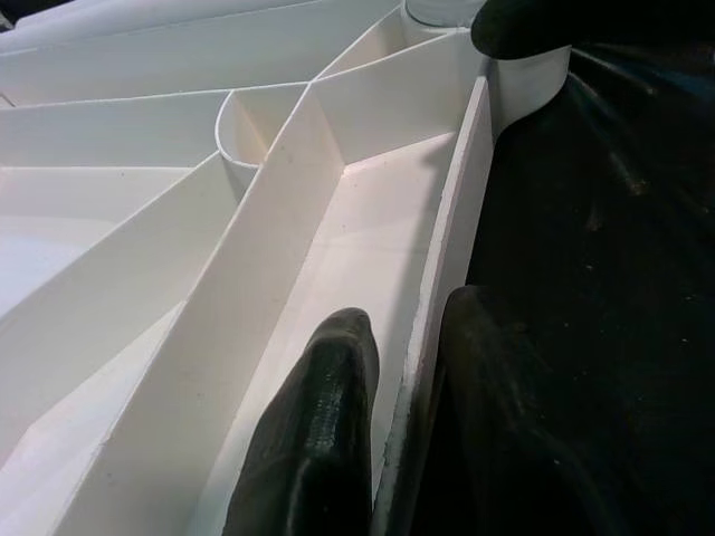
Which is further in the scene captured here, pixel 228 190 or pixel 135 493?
pixel 228 190

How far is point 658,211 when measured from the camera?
129 mm

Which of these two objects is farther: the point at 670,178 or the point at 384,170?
the point at 384,170

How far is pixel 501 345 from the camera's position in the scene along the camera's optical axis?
0.072m

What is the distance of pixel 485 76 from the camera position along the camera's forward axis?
0.148 m

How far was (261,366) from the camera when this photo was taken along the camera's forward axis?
139 millimetres

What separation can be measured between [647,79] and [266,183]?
0.137 metres

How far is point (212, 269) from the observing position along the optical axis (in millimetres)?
125

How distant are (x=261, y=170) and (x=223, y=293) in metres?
0.044

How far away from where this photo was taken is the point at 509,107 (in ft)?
0.541

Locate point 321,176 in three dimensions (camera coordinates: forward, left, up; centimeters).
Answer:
(18.0, 1.6, 3.6)

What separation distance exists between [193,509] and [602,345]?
0.352 feet

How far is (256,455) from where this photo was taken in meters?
0.064

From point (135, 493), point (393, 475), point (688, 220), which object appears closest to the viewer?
point (393, 475)

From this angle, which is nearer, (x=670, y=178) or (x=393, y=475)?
(x=393, y=475)

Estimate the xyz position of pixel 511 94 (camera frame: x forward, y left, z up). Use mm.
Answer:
(161, -53, 61)

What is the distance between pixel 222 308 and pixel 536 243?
92 millimetres

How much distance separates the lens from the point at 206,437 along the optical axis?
4.65 inches

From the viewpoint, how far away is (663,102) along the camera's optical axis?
0.153m

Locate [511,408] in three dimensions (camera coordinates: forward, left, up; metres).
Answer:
(0.062, -0.020, -0.019)

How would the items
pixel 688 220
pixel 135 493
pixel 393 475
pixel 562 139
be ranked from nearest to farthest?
1. pixel 393 475
2. pixel 135 493
3. pixel 688 220
4. pixel 562 139

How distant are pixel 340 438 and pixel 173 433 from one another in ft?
0.218

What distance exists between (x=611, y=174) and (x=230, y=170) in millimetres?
136
